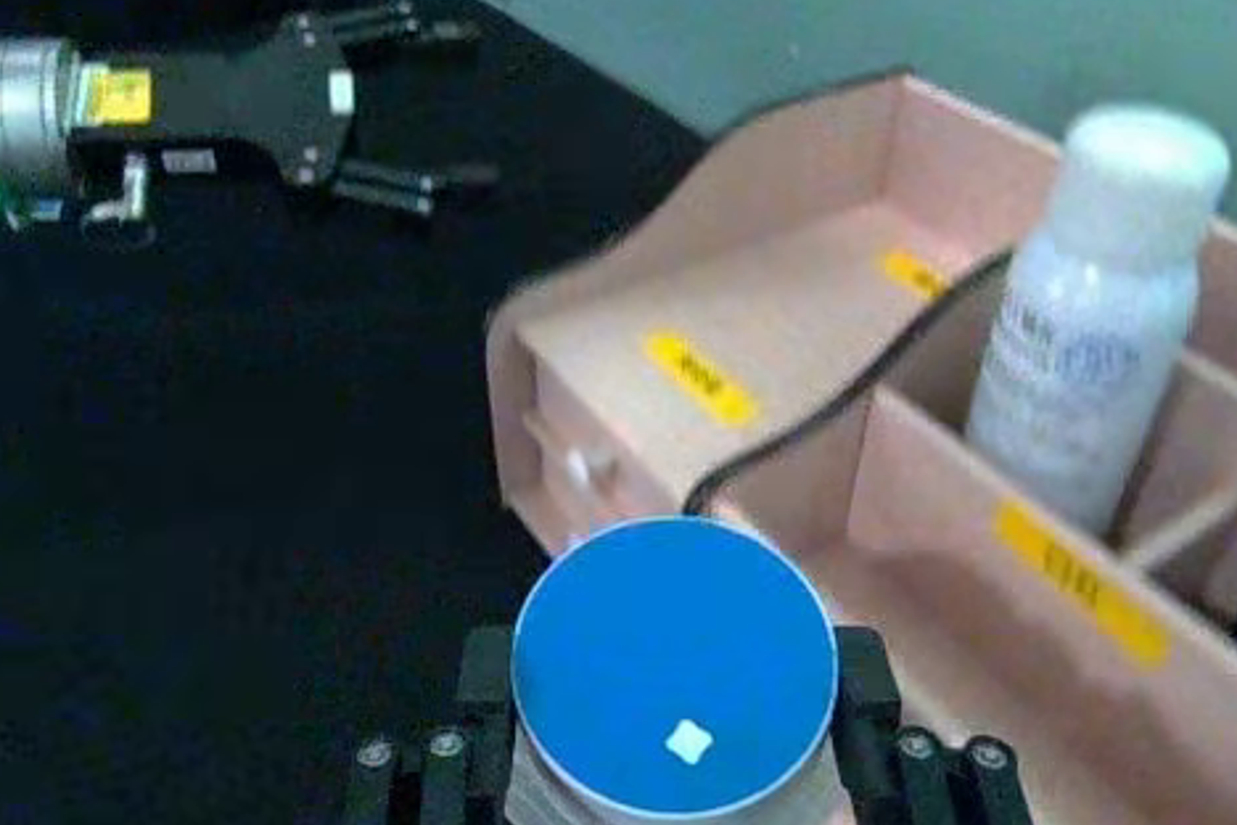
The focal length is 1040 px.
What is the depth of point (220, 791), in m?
0.309
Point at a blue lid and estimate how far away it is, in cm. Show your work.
Location: (675, 649)
Edge pixels: (514, 667), (836, 667)
Apparent size = 836 - 514 = 322 px
Actual size: about 4.6 cm
Depth = focal length * actual size / apparent size = 1040 * 4.6 / 322 = 14.9 cm
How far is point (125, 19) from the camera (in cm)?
89.7
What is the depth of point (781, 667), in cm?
14.8
